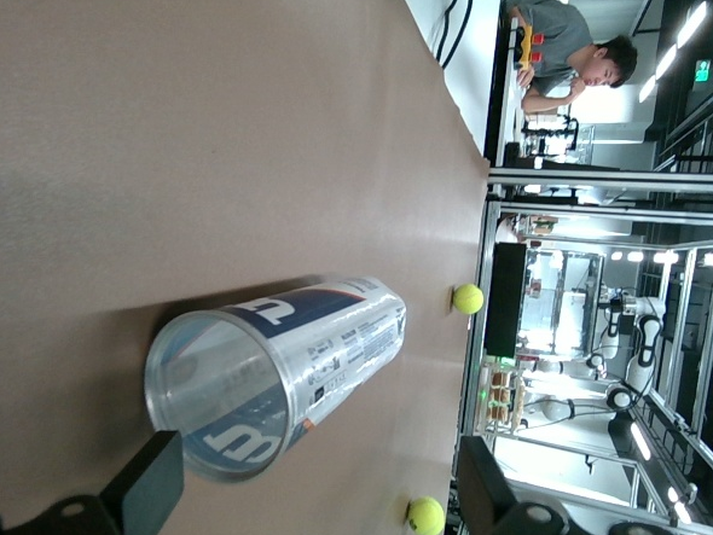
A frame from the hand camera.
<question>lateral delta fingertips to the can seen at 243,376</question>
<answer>1.8 inches left</answer>
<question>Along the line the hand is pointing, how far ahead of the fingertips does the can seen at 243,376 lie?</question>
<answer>3.2 inches</answer>
